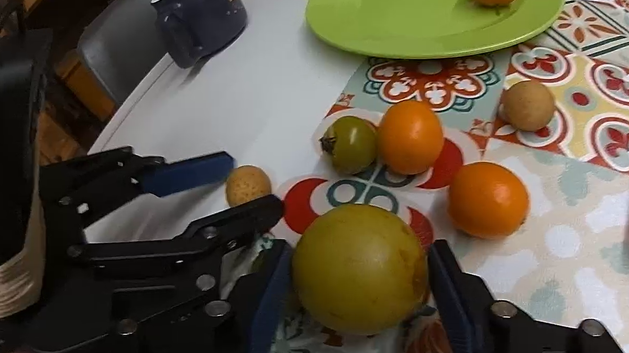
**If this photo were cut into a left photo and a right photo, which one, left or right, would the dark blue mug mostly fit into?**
left

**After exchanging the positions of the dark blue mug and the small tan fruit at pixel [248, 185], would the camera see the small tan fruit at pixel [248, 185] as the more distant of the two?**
yes

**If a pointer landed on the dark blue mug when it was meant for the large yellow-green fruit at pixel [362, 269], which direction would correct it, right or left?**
right

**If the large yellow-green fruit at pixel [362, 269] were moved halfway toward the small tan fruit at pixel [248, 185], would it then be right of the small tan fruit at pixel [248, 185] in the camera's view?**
yes

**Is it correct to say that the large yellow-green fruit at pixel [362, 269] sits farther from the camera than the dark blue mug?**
no

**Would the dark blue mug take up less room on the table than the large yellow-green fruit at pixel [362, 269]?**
no

